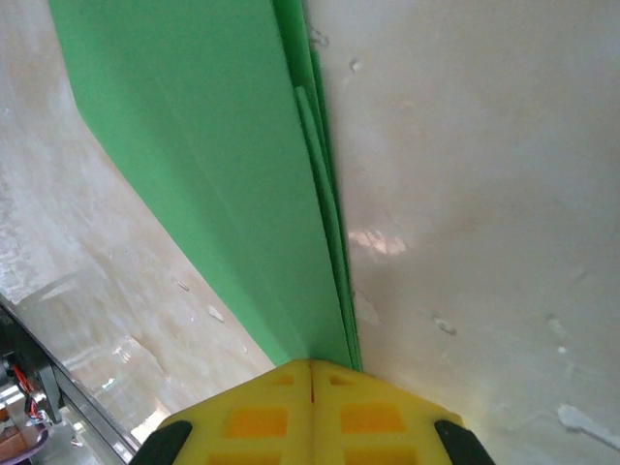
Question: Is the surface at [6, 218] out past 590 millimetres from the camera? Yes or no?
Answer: no

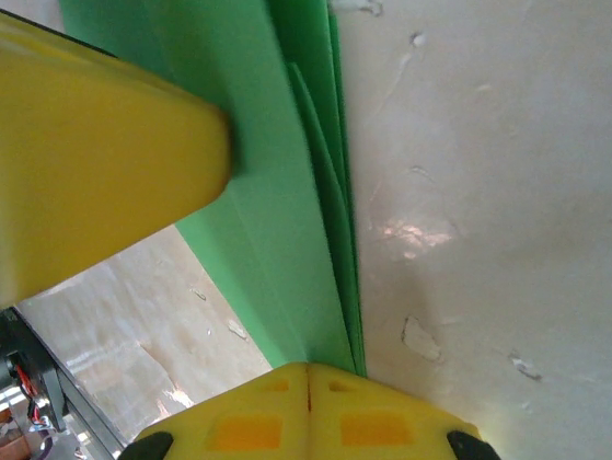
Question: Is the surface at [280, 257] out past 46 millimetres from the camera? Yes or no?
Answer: yes

